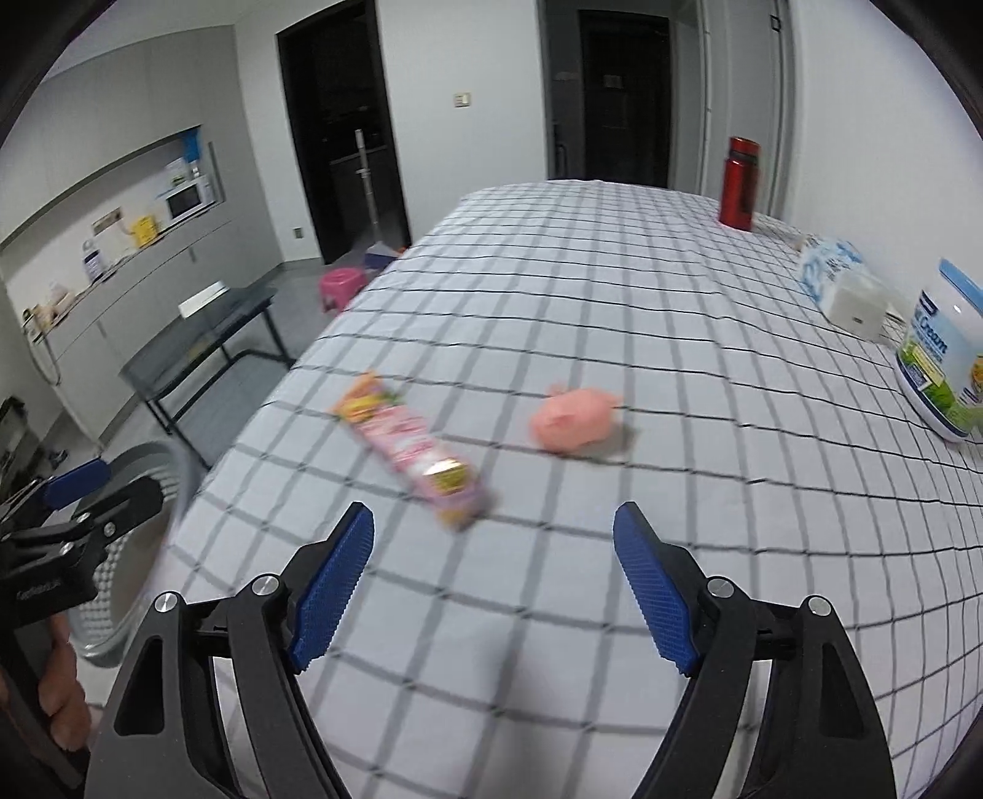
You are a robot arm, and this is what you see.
Q: Give a pixel on a red bottle, and its distance along the optical axis in inches.
A: 741,185, 18.9 in
Q: What is the distance between the camera and the long pink snack wrapper?
A: About 7.8 in
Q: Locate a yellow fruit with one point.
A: There isn't a yellow fruit in this view.
Q: At which pixel can you see a checked tablecloth, and how far away, in inches?
A: 615,308, 12.7 in
Q: Point to the small pink pig toy.
A: 575,420
